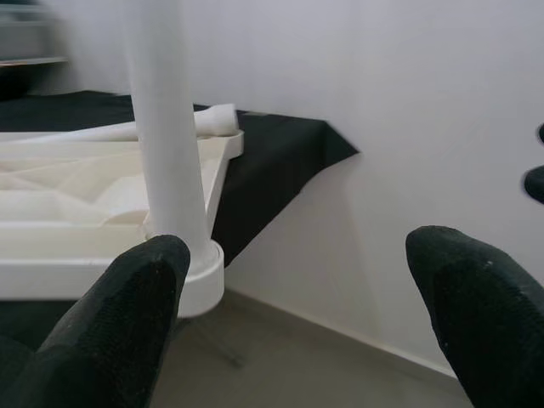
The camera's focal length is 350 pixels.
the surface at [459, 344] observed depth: 75 mm.
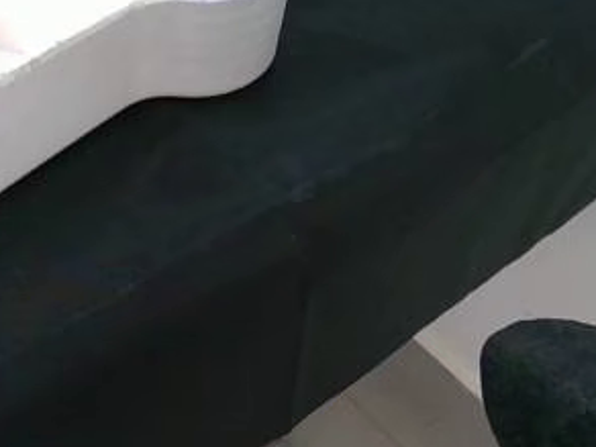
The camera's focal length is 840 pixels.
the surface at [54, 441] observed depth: 199 mm.
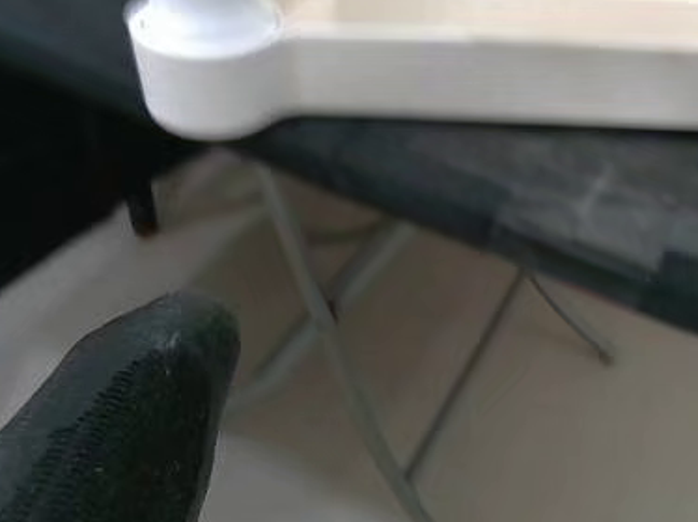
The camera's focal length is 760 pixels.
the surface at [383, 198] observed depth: 312 mm.
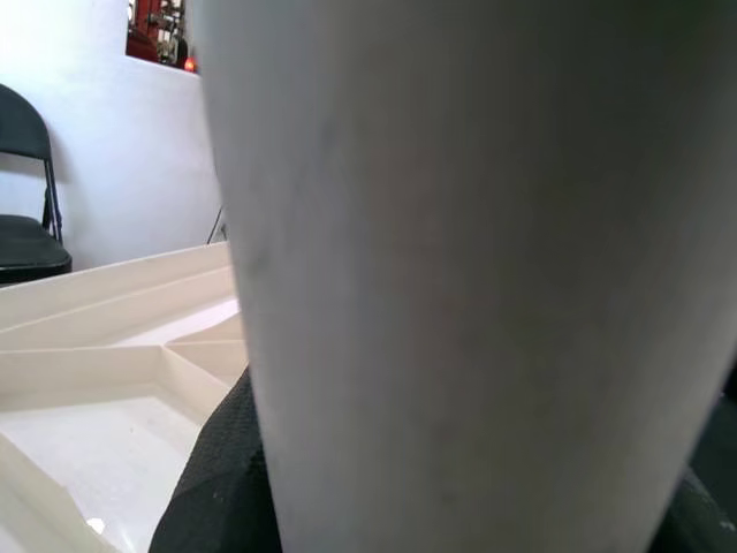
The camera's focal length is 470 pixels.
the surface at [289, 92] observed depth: 46 mm.
